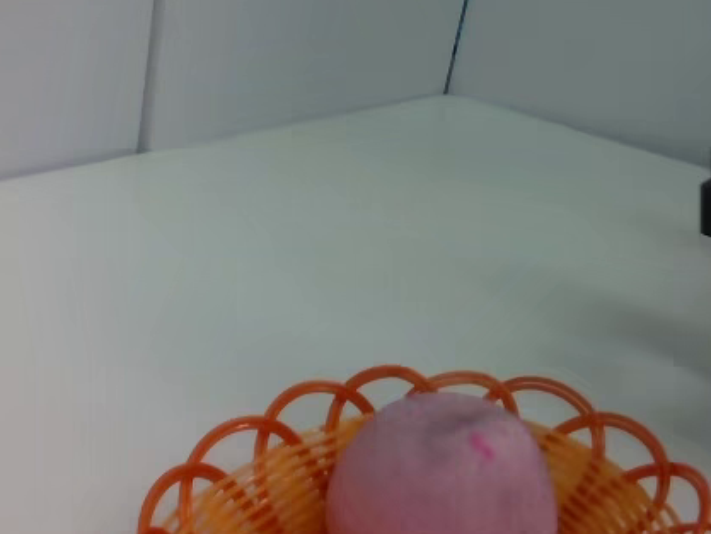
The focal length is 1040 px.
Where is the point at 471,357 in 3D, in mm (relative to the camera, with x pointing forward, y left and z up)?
(434, -48, -38)

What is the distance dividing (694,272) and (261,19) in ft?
0.976

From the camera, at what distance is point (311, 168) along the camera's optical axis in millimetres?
637

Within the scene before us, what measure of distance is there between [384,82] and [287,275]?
350mm

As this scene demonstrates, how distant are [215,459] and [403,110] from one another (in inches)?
20.25

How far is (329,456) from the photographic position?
0.297 metres

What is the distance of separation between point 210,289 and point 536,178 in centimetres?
31.4

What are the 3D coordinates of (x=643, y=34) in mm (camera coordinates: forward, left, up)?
(798, -220, 178)

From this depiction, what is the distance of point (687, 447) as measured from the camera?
15.63 inches

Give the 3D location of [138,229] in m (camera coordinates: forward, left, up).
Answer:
(0.503, 0.105, 0.018)

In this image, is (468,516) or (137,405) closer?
(468,516)

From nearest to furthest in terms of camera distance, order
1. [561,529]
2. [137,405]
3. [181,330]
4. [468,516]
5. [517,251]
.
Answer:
1. [468,516]
2. [561,529]
3. [137,405]
4. [181,330]
5. [517,251]

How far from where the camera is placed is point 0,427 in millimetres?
334

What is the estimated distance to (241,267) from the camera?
1.575 feet

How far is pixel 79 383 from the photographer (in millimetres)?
366

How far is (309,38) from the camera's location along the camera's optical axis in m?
0.691

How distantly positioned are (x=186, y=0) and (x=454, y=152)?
0.750 feet

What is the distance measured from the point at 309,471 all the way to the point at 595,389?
172 millimetres

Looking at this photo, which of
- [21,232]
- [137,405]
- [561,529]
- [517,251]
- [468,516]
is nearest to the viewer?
[468,516]

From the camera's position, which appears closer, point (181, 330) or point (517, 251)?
point (181, 330)

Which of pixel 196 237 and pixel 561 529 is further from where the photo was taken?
pixel 196 237

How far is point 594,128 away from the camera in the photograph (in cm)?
83.9

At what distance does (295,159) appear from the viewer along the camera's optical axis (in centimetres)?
64.7
